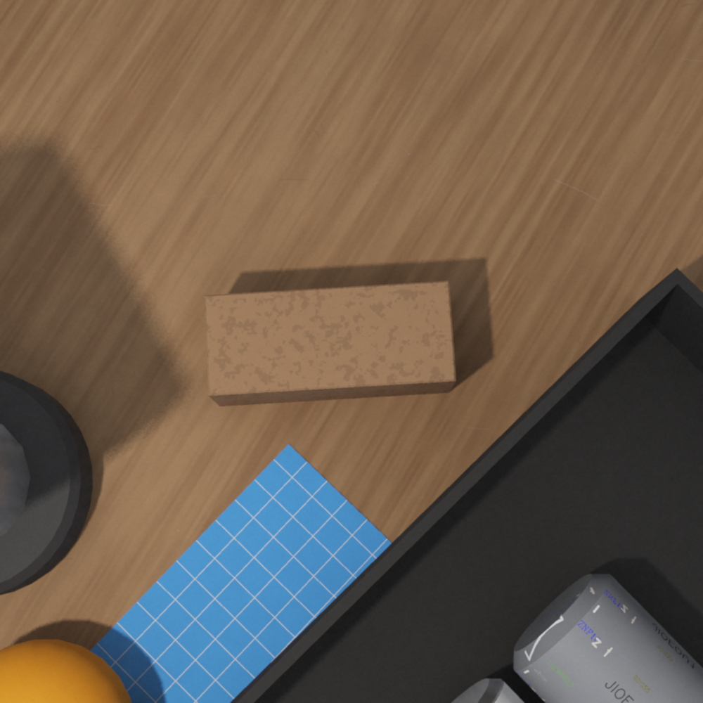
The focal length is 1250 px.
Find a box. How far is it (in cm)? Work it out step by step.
Location: (330, 344)
Edges: (207, 351), (452, 336)
Size in pixels = sqrt((452 - 207)^2 + (351 - 336)^2) = 245 px
Physical size ≈ 11.1 cm
Depth = focal length * physical size / size in pixels = 1250 * 11.1 / 245 = 56.6 cm
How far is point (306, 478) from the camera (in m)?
0.607
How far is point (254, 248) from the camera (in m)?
0.624
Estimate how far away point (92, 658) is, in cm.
55.2
